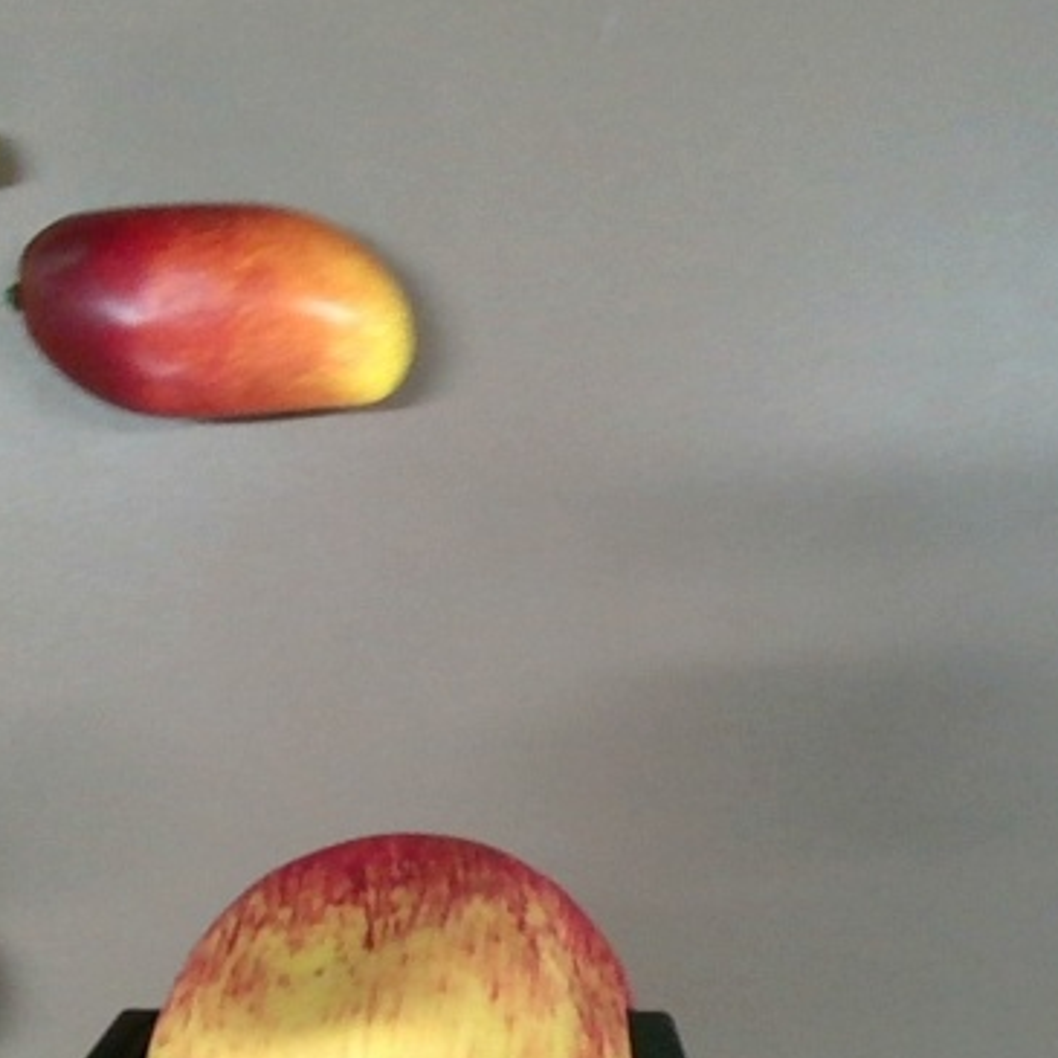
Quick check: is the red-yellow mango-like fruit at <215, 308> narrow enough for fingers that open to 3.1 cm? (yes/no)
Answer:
no
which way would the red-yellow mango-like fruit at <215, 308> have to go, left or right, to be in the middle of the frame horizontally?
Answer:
right
